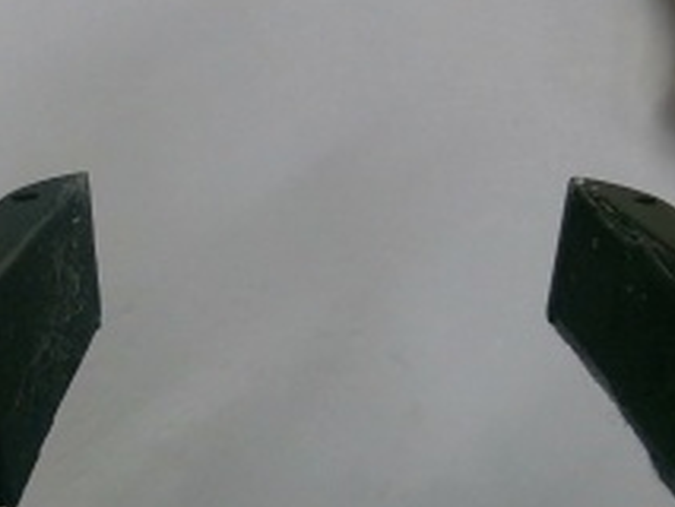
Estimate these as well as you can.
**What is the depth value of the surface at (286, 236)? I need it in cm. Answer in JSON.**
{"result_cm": 19.7}

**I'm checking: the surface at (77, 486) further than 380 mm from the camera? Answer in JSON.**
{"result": false}

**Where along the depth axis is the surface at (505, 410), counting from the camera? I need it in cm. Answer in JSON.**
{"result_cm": 18.7}

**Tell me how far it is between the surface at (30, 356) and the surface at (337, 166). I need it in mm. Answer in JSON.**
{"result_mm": 135}

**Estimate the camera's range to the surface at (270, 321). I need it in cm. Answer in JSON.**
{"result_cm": 18.8}

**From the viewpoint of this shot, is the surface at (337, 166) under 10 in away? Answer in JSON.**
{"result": true}

